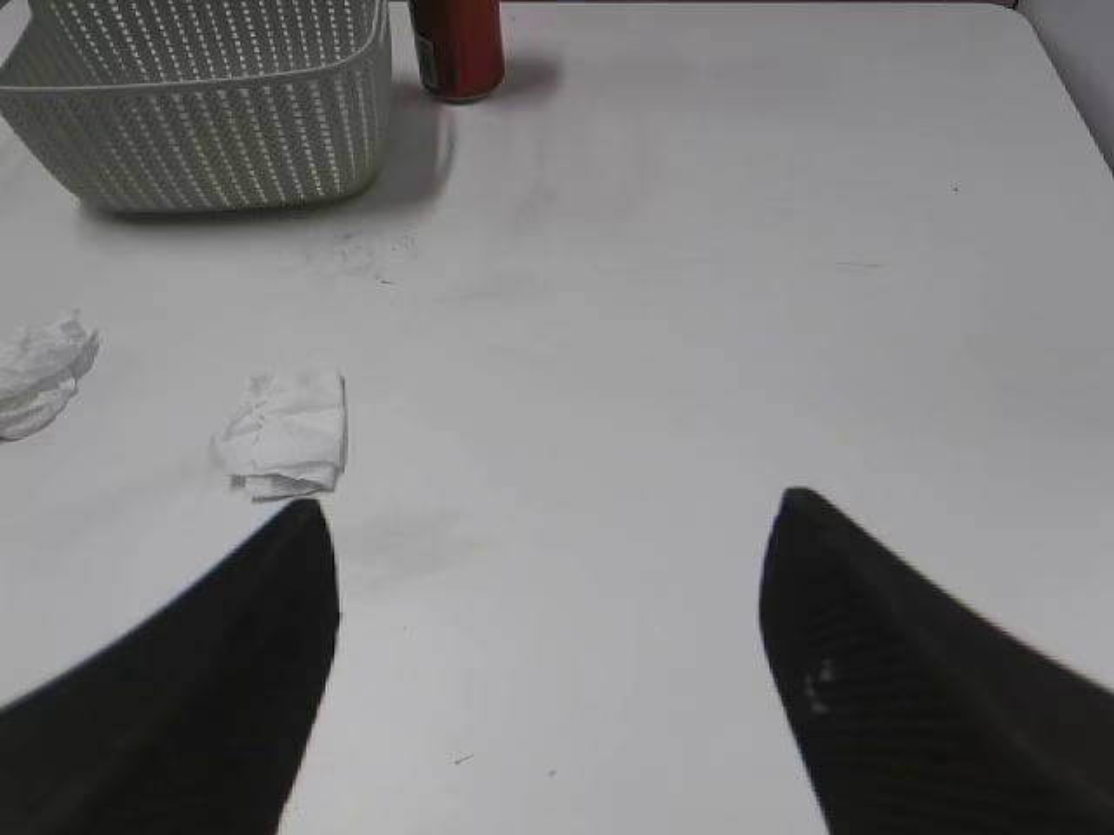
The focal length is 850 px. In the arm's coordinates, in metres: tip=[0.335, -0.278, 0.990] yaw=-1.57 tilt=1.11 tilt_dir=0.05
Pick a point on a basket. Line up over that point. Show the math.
Basket: pixel (201, 105)
Where the gripper would land: below the image
Error right in the image ≈ -0.176 m
Error up in the image ≈ 0.314 m
Image right, in the arm's axes = (cos(yaw), sin(yaw)) = (cos(-1.57), sin(-1.57)) = (0.001, -1.000)
Image up, in the arm's axes = (-sin(yaw), cos(yaw)) = (1.000, 0.001)
Move = error right × image right + error up × image up = -0.176 × (0.001, -1.000) + 0.314 × (1.000, 0.001) = (0.314, 0.176) m
Target = tip + move = (0.335, -0.278) + (0.314, 0.176) = (0.649, -0.102) m
Length of the move = √(0.314² + 0.176²) = 0.360 m
Lined up before moving (within 0.02 m)? 0.360 ≥ 0.02, so no
